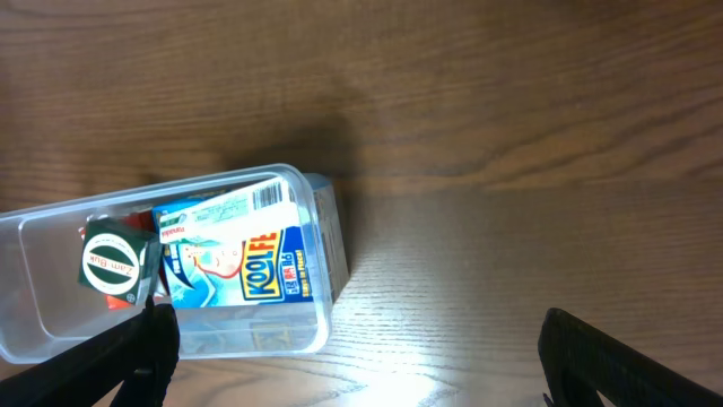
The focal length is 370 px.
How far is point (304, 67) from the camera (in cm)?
32.6
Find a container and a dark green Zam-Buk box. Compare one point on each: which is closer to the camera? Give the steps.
Container: at (53, 311), depth ≈ 36.0 cm
Dark green Zam-Buk box: at (121, 248), depth ≈ 32.0 cm
Comparison: 32.0 < 36.0
Closer: dark green Zam-Buk box
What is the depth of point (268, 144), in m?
0.344
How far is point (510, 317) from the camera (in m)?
0.313
